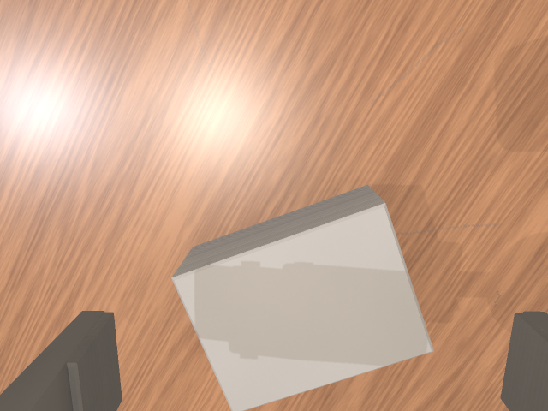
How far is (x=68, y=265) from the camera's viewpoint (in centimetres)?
15.9

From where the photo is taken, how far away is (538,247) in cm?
15.1

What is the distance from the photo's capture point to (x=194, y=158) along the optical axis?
0.488 feet

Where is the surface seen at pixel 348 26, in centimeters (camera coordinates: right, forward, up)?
(2.4, 13.8, 5.7)

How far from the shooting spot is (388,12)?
13.6 centimetres

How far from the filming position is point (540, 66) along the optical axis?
13.8 cm

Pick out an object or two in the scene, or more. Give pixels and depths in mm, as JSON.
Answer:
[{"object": "box", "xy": [303, 300], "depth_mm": 126}]

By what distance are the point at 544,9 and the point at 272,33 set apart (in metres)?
0.085

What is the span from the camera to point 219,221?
0.503ft

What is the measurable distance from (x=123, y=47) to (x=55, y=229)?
0.224 feet

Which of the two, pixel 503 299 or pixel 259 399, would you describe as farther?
pixel 503 299

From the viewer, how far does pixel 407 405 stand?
167 millimetres

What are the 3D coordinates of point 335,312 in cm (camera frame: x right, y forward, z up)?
(1.8, 12.7, -3.2)

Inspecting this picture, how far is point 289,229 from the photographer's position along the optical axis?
5.09 inches

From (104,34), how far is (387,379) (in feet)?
0.519
